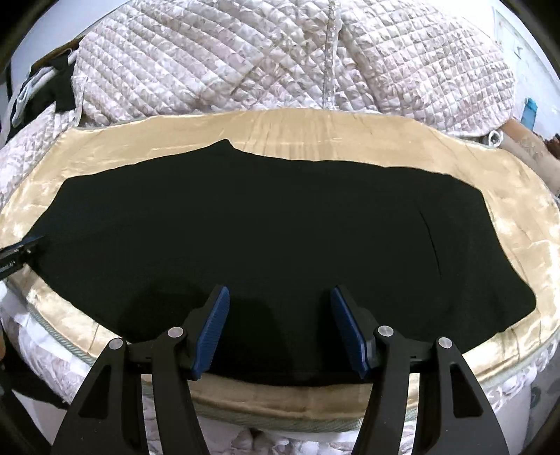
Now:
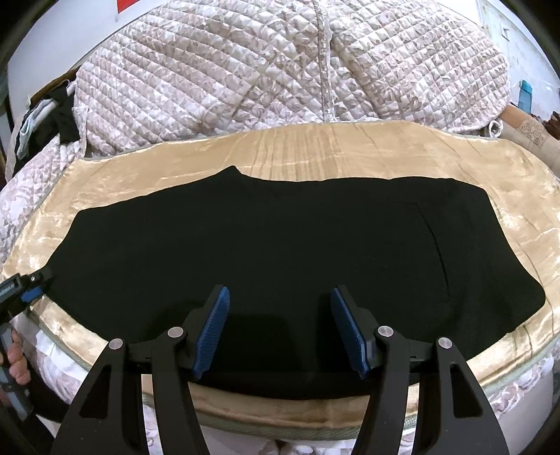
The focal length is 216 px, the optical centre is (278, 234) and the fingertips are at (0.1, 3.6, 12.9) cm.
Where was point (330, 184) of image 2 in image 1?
[324, 166]
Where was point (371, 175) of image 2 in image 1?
[366, 161]
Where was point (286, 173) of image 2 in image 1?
[279, 151]
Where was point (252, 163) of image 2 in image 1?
[246, 139]
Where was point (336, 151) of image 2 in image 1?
[333, 136]
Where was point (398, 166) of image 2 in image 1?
[395, 157]
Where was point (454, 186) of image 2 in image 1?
[450, 182]
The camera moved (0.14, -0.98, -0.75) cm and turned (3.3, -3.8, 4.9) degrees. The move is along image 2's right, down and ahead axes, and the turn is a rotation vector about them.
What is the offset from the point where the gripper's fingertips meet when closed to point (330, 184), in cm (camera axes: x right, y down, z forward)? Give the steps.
In image 1: (324, 166)
Lens distortion: too large to triangulate
Estimated depth ≈ 20.8 cm
Right of the camera ≈ 5.1 cm
Down from the camera ≈ -5.0 cm
Offset = (right, down, depth) − fingertips = (5.1, -5.0, 20.8) − (0.1, 3.6, 12.9) = (5.0, -8.6, 7.9) cm
Between the fingers? no
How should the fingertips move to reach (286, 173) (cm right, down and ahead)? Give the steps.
In image 1: (279, 151)
Lens distortion: small
With the camera's turn undone = (279, 151) rotated by (-3.3, 3.8, -4.9) degrees = (287, 164)
Parallax in y = 164 − 173 = -9 px, too small to triangulate
Estimated depth ≈ 26.8 cm
Right of the camera ≈ 0.9 cm
Down from the camera ≈ -7.9 cm
Offset = (right, down, depth) − fingertips = (0.9, -7.9, 26.8) − (0.1, 3.6, 12.9) = (0.8, -11.5, 13.9) cm
Between the fingers? no
